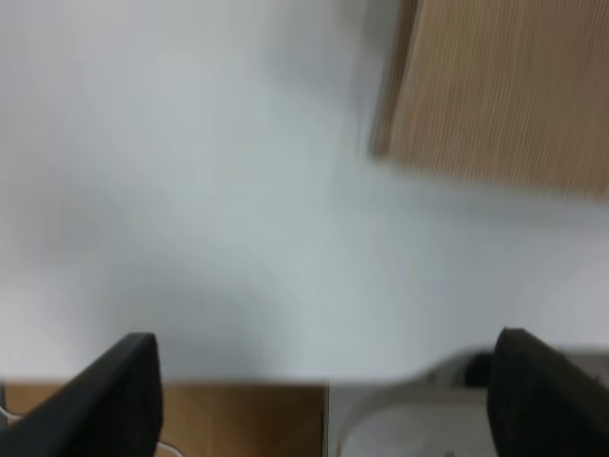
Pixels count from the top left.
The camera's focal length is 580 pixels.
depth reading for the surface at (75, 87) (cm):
35.9
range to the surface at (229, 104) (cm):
36.4
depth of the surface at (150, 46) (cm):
35.6
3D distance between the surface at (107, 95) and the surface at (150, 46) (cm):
4.1
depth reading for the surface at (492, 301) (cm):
39.6
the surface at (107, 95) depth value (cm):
36.1
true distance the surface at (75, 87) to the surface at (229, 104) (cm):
9.4
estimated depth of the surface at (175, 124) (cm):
36.5
